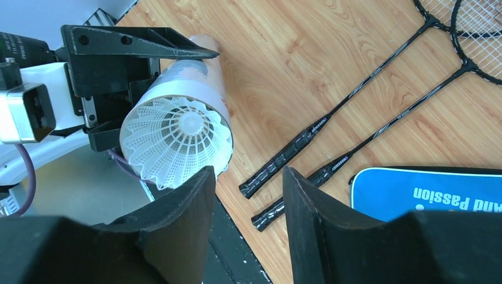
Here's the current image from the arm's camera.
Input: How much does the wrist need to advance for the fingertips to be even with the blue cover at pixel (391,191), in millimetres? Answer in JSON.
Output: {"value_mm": 108}
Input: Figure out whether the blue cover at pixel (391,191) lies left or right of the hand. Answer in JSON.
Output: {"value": "right"}
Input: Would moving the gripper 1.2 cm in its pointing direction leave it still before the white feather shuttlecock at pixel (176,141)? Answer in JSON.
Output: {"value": true}
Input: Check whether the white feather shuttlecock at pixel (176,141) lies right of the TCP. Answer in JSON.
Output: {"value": false}
